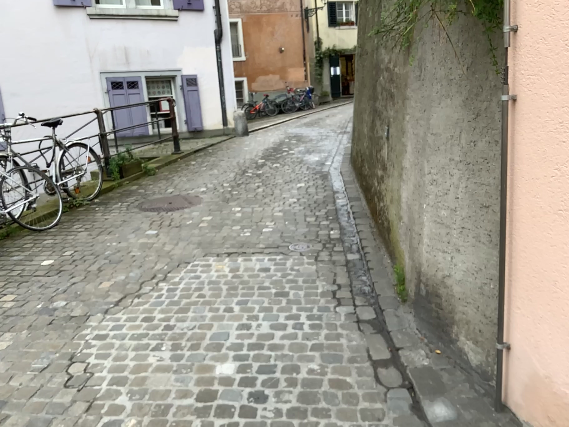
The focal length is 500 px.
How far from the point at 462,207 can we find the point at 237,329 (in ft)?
4.55

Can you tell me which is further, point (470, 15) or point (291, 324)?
point (291, 324)

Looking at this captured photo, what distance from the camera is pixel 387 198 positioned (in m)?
3.59

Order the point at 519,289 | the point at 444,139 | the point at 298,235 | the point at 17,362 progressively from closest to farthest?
the point at 519,289 < the point at 444,139 < the point at 17,362 < the point at 298,235

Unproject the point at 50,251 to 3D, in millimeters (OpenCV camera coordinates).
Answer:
(-2028, 333, 4319)

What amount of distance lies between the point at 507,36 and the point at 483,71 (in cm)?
33

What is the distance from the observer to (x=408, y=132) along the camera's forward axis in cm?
271

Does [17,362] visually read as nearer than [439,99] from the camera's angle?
No

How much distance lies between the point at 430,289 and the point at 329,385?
693 mm

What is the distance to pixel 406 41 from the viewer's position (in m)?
2.02

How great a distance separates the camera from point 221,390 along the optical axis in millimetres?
2282

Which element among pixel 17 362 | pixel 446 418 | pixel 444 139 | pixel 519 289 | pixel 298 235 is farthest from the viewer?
pixel 298 235

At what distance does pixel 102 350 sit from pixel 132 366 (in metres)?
0.27

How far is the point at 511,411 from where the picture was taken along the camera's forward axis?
6.40 ft

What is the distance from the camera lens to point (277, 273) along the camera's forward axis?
359 centimetres

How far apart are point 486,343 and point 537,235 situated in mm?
616

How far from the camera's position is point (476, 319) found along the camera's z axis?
2.15 metres

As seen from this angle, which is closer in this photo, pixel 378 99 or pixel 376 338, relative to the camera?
pixel 376 338

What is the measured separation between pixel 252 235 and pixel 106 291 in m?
1.42

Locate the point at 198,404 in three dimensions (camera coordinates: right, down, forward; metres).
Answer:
(-0.38, 0.84, 2.19)

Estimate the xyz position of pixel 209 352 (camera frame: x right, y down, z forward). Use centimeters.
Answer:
(-39, 72, 260)

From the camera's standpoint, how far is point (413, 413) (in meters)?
2.07

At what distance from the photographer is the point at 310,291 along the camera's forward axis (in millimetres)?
3264
